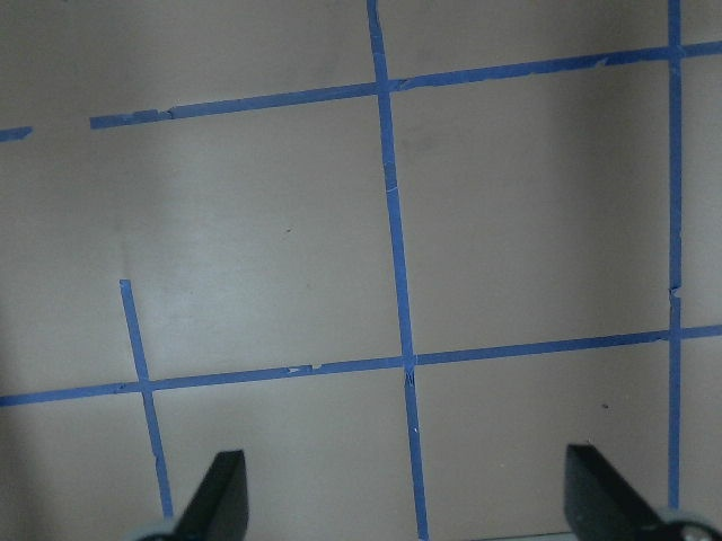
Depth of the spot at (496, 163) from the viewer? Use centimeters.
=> ~44.0 cm
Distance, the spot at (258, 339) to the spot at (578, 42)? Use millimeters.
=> ~370 mm
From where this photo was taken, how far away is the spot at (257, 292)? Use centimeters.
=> ~46.6 cm
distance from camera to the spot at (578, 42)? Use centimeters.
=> ~42.0 cm
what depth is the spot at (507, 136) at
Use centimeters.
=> ~43.6 cm
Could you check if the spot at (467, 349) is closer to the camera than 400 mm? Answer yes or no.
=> No
